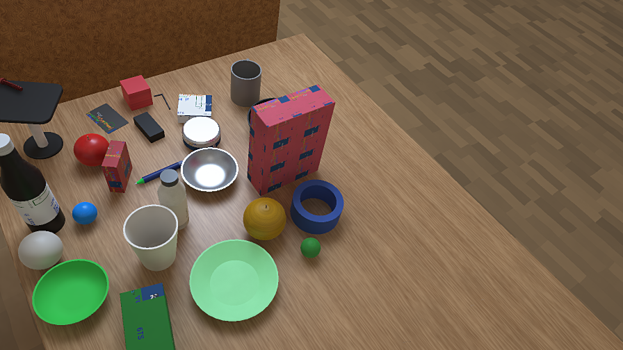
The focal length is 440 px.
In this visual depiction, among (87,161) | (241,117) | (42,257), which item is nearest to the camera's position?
(42,257)

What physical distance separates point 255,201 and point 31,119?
436 millimetres

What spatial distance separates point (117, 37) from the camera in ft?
3.759

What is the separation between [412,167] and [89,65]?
0.879 metres

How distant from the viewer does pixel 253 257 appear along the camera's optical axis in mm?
836

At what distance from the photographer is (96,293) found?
755 millimetres

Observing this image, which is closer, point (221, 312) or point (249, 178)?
point (221, 312)

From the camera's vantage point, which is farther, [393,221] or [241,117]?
[241,117]

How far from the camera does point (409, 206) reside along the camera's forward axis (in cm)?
98.3

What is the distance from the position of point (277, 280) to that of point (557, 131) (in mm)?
1990

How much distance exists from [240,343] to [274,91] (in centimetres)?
65.0

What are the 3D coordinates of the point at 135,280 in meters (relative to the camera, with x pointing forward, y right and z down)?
(0.786, -0.315, 0.189)

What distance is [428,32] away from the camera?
8.587 ft

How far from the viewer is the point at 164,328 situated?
2.216ft

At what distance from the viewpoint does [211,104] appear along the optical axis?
1.047 meters

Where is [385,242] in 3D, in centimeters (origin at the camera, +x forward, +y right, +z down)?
(91.5, 15.5, 14.1)

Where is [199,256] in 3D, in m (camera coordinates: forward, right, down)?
(0.807, -0.207, 0.151)

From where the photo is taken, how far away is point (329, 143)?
106.5 centimetres

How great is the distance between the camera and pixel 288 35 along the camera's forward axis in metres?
2.389

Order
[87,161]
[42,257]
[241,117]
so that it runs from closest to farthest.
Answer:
1. [42,257]
2. [87,161]
3. [241,117]

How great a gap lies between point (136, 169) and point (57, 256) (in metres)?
0.245

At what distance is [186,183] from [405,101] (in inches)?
59.72
